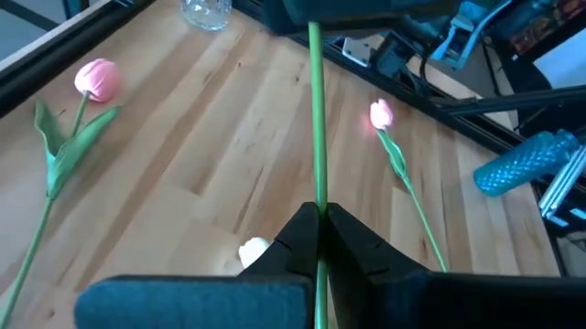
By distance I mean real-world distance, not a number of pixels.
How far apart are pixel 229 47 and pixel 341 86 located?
0.613 ft

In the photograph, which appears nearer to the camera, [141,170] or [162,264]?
[162,264]

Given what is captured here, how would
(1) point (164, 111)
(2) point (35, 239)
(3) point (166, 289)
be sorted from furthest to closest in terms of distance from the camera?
(1) point (164, 111) → (2) point (35, 239) → (3) point (166, 289)

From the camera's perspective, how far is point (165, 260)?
0.253m

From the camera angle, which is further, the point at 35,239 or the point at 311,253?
the point at 35,239

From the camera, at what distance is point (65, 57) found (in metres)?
0.304

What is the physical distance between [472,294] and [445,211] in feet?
1.459

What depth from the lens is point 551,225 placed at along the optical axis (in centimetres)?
52.4

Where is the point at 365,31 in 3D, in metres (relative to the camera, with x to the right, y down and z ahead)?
(0.032, -0.061, 0.133)

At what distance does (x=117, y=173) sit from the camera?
0.899 feet

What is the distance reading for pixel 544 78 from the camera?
2.428 m

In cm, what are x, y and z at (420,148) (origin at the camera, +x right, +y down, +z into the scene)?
(20.7, -3.1, 48.7)

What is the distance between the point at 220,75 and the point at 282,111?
0.309 ft

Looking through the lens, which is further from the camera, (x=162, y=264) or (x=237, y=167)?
(x=237, y=167)

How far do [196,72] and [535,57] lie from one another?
10.707 ft

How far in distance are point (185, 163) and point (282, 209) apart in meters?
0.113

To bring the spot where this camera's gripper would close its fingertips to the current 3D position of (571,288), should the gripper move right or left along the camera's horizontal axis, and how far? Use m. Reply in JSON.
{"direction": "right", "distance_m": 0.023}

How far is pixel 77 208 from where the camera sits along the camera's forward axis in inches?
9.68

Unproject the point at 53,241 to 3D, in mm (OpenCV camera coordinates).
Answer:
(-187, 58, 228)

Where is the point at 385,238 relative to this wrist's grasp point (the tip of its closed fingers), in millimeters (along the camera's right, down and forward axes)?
(101, 69, 251)

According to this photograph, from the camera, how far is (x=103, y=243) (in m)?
0.241

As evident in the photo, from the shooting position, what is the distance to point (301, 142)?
15.28 inches

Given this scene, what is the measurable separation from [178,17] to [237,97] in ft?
0.508

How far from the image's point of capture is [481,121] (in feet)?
1.905

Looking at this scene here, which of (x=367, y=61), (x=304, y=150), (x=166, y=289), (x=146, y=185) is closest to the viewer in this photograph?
(x=166, y=289)

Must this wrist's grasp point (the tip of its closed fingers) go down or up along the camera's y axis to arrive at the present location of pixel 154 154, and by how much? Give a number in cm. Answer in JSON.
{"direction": "up", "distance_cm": 3.1}

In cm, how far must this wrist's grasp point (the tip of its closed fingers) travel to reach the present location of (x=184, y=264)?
19.3
